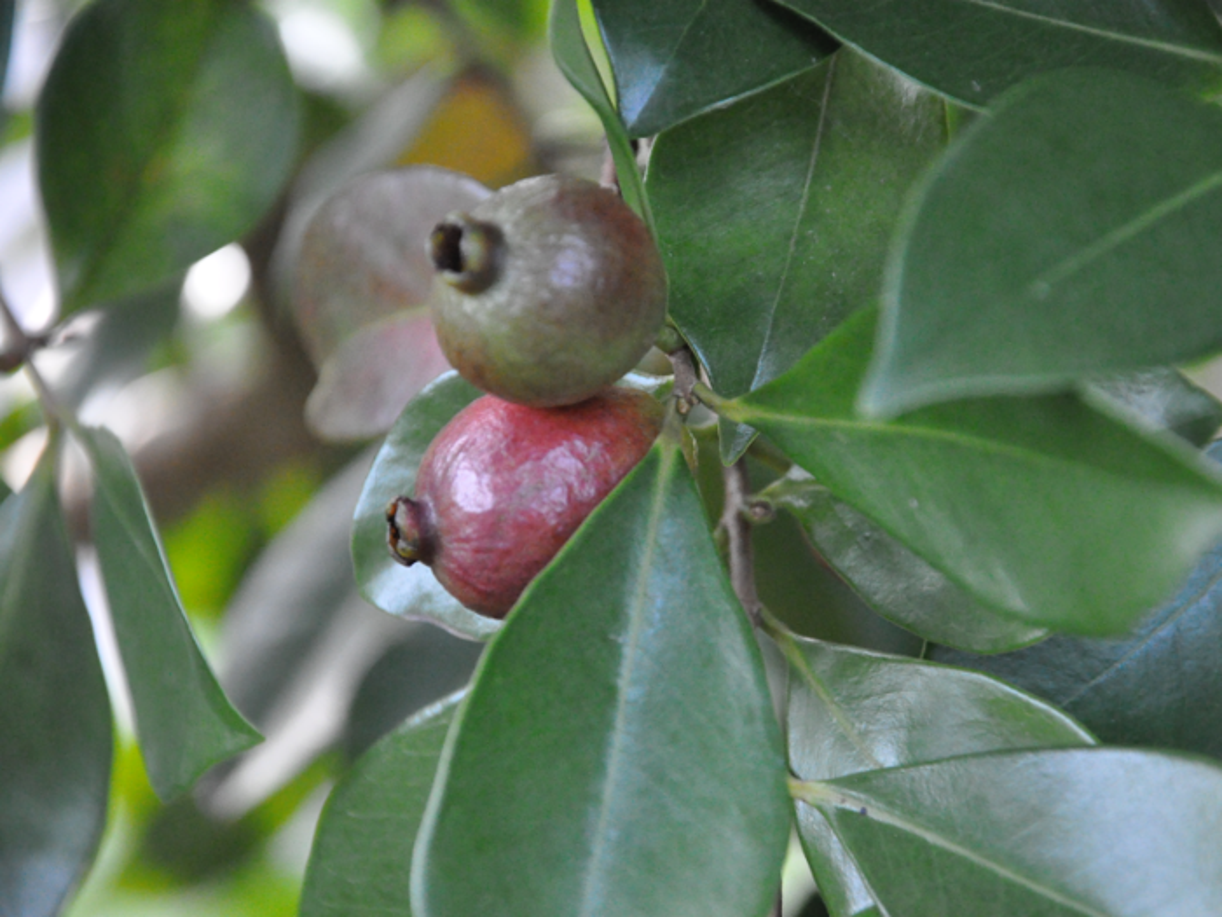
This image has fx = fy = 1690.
Input: How far is the thin twig @ 741,540 from me, looking through this camera? Roughly is fine. Don't use digits.
Output: twenty-one centimetres
Input: How far is the green leaf @ 786,215 from me, looking through this camera? Roughly is fine. Don't use digits.
Output: nineteen centimetres
Input: How far is the red fruit @ 515,489 from me, looking through this camera? Roughly is fine. Don't use digits.
Output: eighteen centimetres
Input: How far is the green fruit @ 547,290 from me, looking through this camera? Roughly is fine. Don't use digits.
Output: seventeen centimetres
Input: How far is the point at 154,121 from me, looking through this camera? Roughly is fine. Don't use digits.
Output: twenty-six centimetres
Input: How far is the point at 636,699 from me, looking through this camera? Roughly is fine. Don't use digits.
Output: seventeen centimetres
